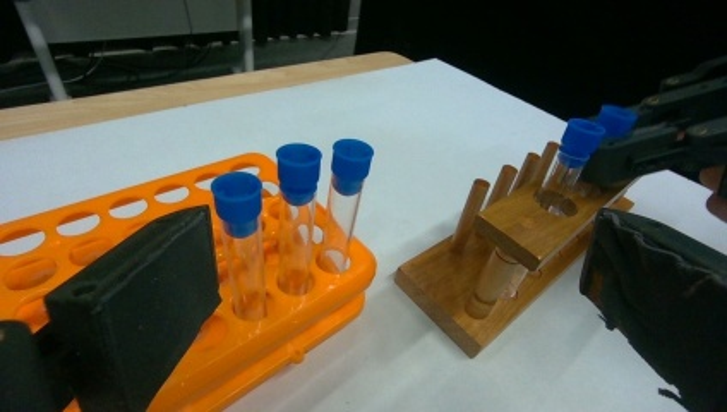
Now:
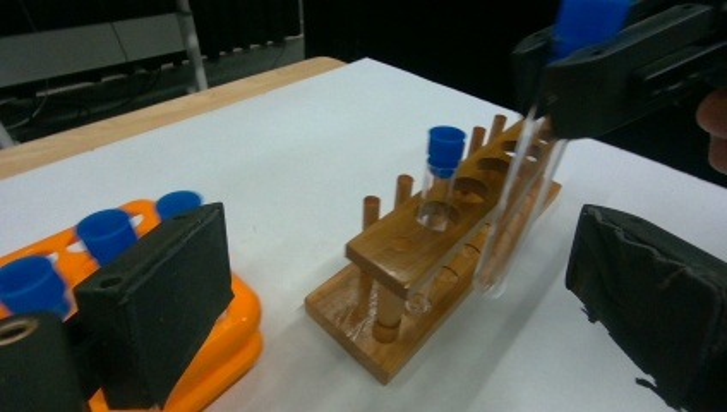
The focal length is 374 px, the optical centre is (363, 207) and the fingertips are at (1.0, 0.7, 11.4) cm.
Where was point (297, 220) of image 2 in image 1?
[380, 198]
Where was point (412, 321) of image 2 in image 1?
[501, 303]
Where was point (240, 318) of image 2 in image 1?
[361, 271]
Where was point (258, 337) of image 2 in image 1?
[363, 294]
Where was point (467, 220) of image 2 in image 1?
[584, 211]
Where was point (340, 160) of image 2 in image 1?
[416, 149]
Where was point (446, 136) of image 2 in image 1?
[586, 126]
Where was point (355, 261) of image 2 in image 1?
[484, 232]
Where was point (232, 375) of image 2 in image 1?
[340, 324]
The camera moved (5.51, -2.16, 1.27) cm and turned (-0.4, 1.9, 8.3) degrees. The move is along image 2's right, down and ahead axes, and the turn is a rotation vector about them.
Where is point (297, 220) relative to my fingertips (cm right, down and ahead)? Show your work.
In image 1: (380, 198)
Lens distortion: small
Corrected for the turn = (380, 198) rotated by (0.4, -1.9, -8.3) degrees = (366, 194)
Disparity in x = 366 - 297 = 69 px
Pixels from centre = 366 - 363 = 3 px
Depth = (focal length × move right - pixels from centre × move ahead) / disparity = (374 × 5.51 - 3 × 1.27) / 69 = (2060.74 - 3.81) / 69 = 2056.93 / 69 = 29.8 cm
Right of the camera = (x - centre x) × depth / focal length = (297 - 363) × 29.8 / 374 = -5.3 cm
Down from the camera = (y - centre y) × depth / focal length = (220 - 207) × 29.8 / 374 = 1.0 cm
Offset = (right, down, depth) - fingertips = (-5.3, 1.0, 29.8) - (1.0, 0.7, 11.4) = (-6.3, 0.3, 18.4) cm
Between the fingers? no
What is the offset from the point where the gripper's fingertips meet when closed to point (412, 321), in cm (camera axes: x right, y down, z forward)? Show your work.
In image 1: (501, 303)
Lens distortion: small
Corrected for the turn = (501, 303) rotated by (0.4, -1.9, -8.3) degrees = (499, 279)
Disparity in x = 499 - 412 = 87 px
Pixels from centre = 499 - 363 = 136 px
Depth = (focal length × move right - pixels from centre × move ahead) / disparity = (374 × 5.51 - 136 × 1.27) / 87 = (2060.74 - 172.72) / 87 = 1888.02 / 87 = 21.7 cm
Right of the camera = (x - centre x) × depth / focal length = (412 - 363) × 21.7 / 374 = 2.8 cm
Down from the camera = (y - centre y) × depth / focal length = (321 - 207) × 21.7 / 374 = 6.6 cm
Offset = (right, down, depth) - fingertips = (2.8, 6.6, 21.7) - (1.0, 0.7, 11.4) = (1.8, 5.9, 10.3) cm
Between the fingers? no
